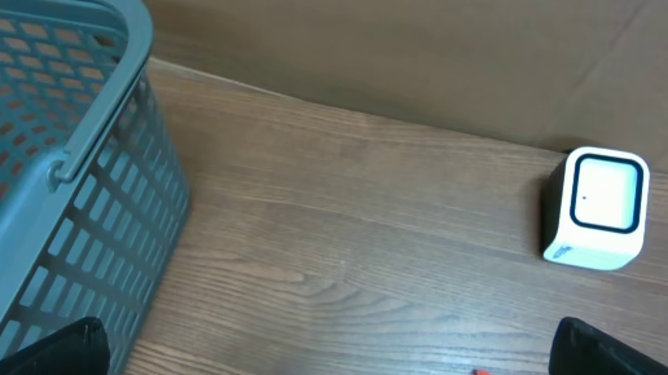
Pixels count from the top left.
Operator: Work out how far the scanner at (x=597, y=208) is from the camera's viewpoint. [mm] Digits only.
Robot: 475
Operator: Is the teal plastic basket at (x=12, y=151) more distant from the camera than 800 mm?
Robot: No
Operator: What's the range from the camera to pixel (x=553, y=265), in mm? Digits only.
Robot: 521
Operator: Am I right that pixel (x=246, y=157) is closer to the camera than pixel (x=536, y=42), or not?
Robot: No
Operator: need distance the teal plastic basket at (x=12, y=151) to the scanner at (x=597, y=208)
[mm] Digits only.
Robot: 720
